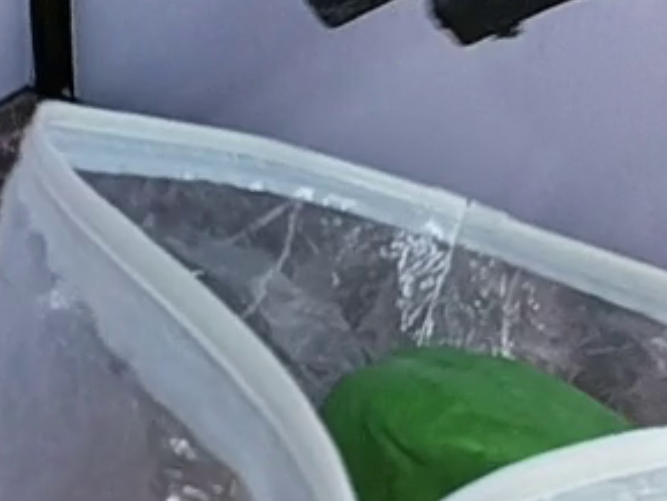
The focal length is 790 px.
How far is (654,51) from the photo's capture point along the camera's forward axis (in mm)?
527

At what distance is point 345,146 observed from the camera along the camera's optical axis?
2.207 feet

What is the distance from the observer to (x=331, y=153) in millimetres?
675

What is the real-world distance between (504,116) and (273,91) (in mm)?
200

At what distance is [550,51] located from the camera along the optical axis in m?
0.560

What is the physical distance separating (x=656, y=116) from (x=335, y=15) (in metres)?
0.404

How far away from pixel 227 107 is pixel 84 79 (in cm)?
16.7

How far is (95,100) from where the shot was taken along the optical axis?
0.757 metres

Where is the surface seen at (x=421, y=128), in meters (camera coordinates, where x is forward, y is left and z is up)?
(0.637, -0.071, 0.099)

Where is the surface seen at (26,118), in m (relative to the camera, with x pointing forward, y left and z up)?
(0.648, 0.266, 0.114)

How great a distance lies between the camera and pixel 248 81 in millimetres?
679

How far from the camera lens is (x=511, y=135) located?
23.90 inches

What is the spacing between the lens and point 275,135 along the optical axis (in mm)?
694

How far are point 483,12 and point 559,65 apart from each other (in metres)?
0.416
